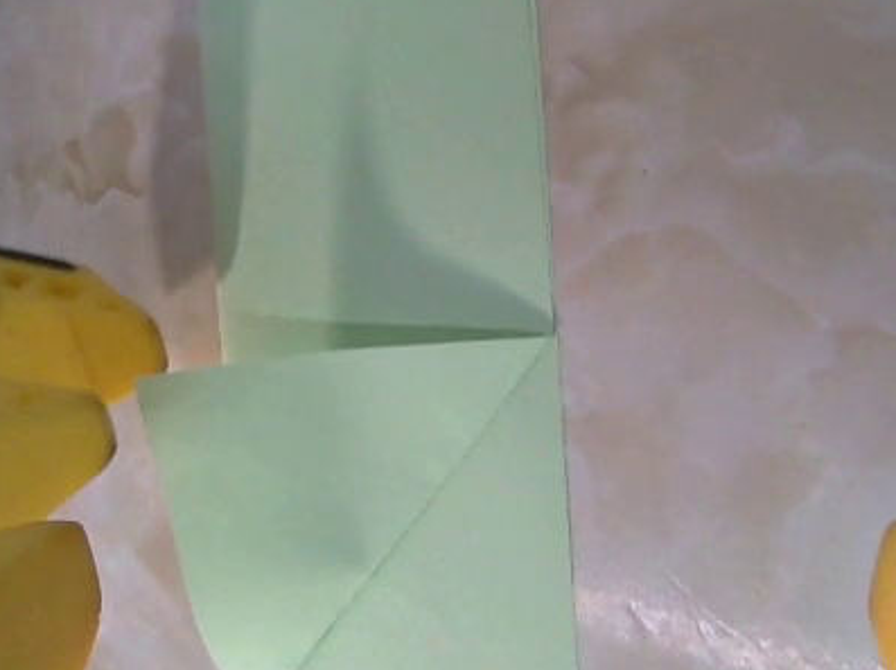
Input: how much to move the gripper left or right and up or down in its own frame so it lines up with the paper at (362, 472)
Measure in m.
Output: You'd move 0.026 m to the left and 0.060 m down.
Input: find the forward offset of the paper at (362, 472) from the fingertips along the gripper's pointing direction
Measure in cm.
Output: Around 8.5 cm forward.
